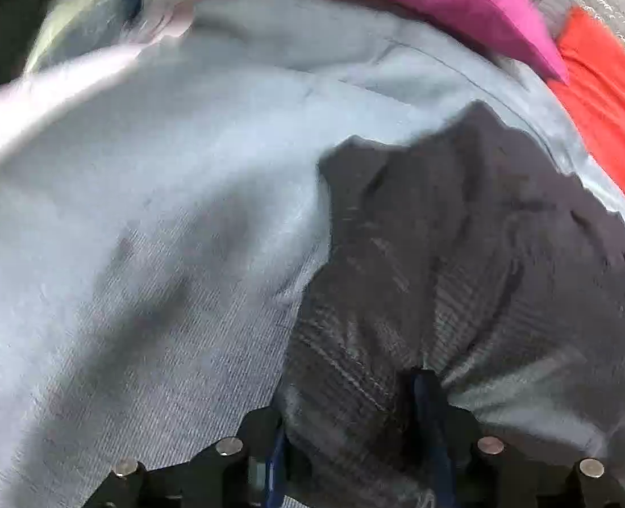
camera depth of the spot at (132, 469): 6.4 centimeters
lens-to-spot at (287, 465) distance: 8.8 centimeters
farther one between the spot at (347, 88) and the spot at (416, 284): The spot at (347, 88)
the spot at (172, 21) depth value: 28.9 centimeters
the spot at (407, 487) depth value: 8.8 centimeters
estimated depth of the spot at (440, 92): 29.0 centimeters
